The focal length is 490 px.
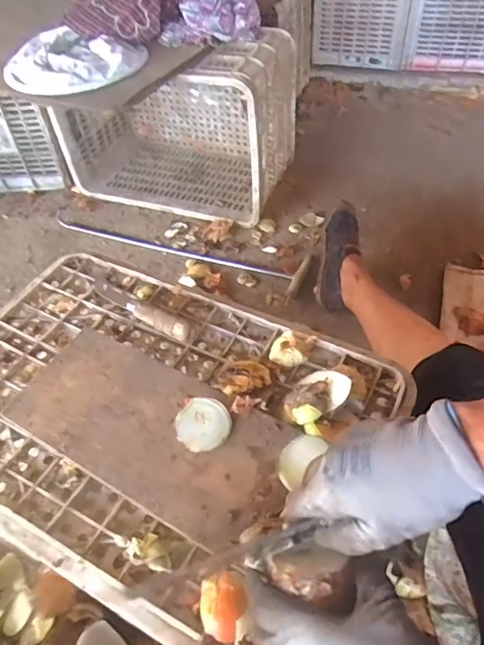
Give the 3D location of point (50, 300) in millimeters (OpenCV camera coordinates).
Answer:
(-245, -28, 630)

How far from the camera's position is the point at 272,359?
554 millimetres

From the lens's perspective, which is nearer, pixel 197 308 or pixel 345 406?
pixel 345 406

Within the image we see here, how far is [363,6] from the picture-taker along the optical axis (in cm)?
139.4

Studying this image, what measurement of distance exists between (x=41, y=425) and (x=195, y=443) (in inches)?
6.30

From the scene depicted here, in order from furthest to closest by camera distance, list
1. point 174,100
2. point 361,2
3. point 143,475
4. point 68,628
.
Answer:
point 361,2
point 174,100
point 68,628
point 143,475

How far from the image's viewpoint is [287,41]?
41.31 inches

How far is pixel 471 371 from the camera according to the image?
598 millimetres

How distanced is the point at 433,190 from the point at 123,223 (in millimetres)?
749

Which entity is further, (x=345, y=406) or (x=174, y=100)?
(x=174, y=100)

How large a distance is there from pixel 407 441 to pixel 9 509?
0.363 meters

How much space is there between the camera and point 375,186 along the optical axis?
4.017 ft

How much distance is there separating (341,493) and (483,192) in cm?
109.0

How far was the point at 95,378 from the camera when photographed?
0.530 m

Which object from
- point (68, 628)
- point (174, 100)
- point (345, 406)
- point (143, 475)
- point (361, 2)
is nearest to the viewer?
point (143, 475)

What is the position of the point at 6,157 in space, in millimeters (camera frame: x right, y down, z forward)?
(-556, -390, 1163)

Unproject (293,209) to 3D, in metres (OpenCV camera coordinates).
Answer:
(0.124, -0.269, 1.173)

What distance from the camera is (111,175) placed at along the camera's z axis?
50.16 inches

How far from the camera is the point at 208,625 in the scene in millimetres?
387

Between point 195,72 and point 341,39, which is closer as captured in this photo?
point 195,72

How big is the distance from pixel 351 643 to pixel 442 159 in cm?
128.8

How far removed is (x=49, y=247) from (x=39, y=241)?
3.6cm

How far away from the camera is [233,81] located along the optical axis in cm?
89.0
